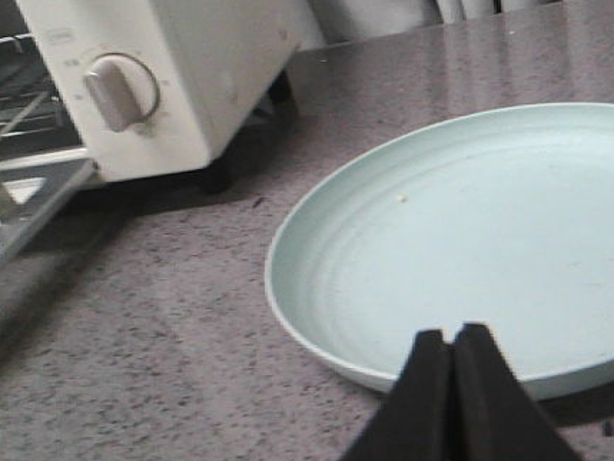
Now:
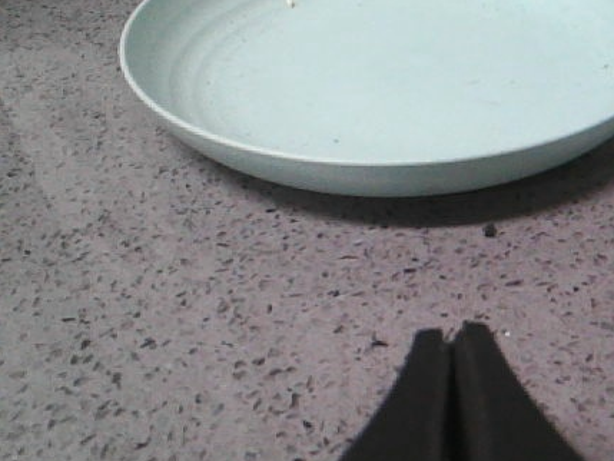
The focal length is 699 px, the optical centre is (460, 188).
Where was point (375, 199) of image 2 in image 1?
hidden
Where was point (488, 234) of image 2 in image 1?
[606, 432]
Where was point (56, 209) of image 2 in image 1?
[222, 436]
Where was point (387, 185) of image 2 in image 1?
hidden
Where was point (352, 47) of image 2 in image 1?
[459, 238]
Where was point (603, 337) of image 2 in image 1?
out of view
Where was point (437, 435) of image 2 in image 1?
on the gripper
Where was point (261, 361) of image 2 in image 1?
out of view
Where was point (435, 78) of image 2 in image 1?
[537, 262]
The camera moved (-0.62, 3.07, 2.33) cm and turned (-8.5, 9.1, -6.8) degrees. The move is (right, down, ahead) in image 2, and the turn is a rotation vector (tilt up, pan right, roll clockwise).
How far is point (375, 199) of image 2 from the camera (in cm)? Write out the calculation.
Same point in image 1: hidden, so can't triangulate
Depth by eye ~ 21.4 cm
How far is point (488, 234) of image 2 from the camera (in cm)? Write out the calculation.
Same point in image 1: (606, 432)
Lens distortion: small
Without the rotation = (606, 432) rotated by (8.5, -9.1, 6.8) degrees = (467, 326)
Shift in y = 326 - 234 = 92 px
Pixels from centre = 326 - 188 = 138 px
Depth = (focal length * move down - pixels from centre * move ahead) / shift = (699 * 3.07 - 138 * 2.33) / 92 = (2145.93 - 321.54) / 92 = 1824.39 / 92 = 19.8 cm
